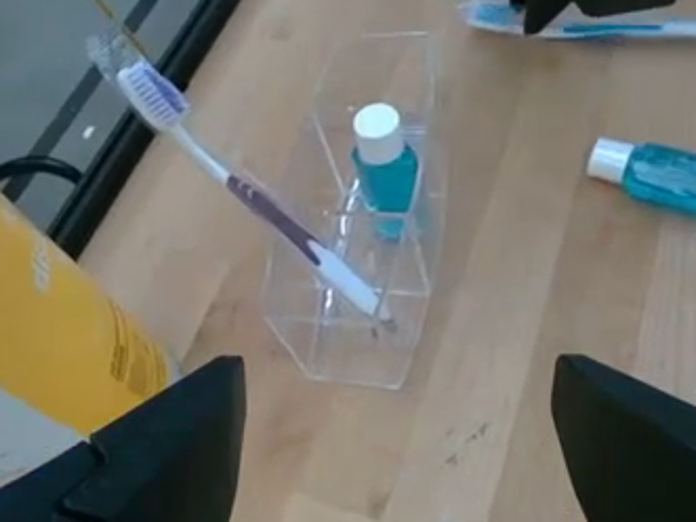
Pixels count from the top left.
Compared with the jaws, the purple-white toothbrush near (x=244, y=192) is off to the left.
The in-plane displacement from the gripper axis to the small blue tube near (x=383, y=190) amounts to 2 cm right and 3 cm down.
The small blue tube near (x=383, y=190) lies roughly 25 cm from the fingertips.
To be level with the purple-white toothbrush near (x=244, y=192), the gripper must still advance 21 cm.
